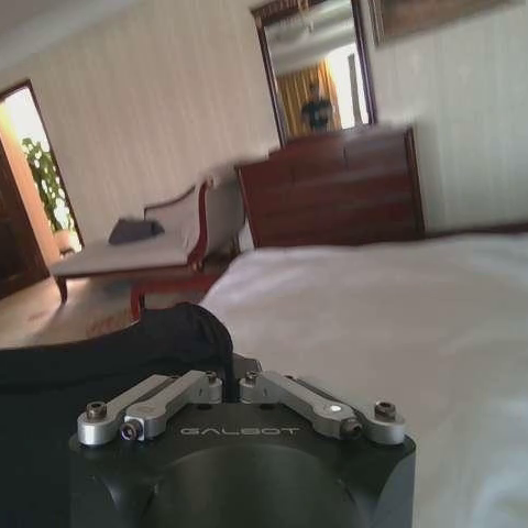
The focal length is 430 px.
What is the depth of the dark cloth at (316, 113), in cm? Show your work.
Physical size ≈ 20.0 cm
Opposite edges: (316, 101), (316, 130)
Size in pixels = 130 − 101 = 29 px
Depth = focal length × physical size ÷ size in pixels = 430 × 20.0 ÷ 29 = 296.6 cm
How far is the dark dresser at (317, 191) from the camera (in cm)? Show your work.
Physical size ≈ 112.5 cm
Opposite edges: (244, 200), (417, 180)
Size in pixels = √((417 − 244)² + (200 − 180)²) = 174 px
Depth = focal length × physical size ÷ size in pixels = 430 × 112.5 ÷ 174 = 278.0 cm
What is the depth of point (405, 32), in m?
2.738
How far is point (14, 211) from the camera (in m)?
4.901
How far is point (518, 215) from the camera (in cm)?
282.7
